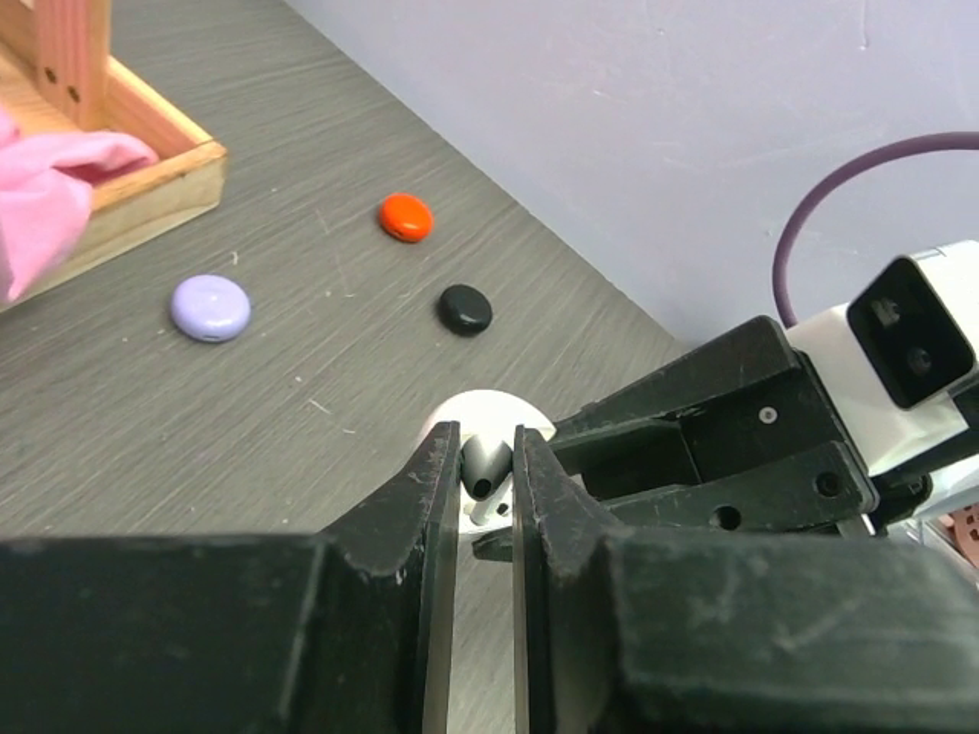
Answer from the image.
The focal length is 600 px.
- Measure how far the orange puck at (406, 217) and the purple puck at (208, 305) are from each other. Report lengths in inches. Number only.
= 8.2
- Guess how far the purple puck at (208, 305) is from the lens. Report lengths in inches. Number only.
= 15.3
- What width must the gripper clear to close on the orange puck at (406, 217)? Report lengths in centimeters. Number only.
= 4.9
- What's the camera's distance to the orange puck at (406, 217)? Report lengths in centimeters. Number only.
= 54.1
